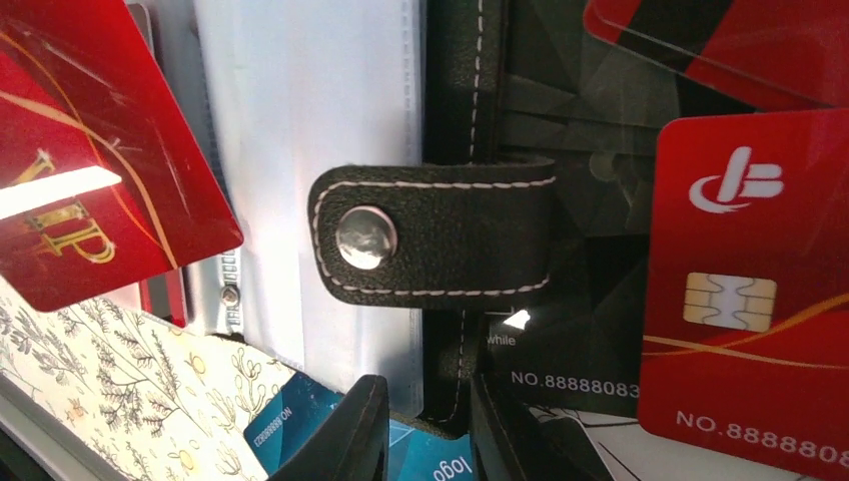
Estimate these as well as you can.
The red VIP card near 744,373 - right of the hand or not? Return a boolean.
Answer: true
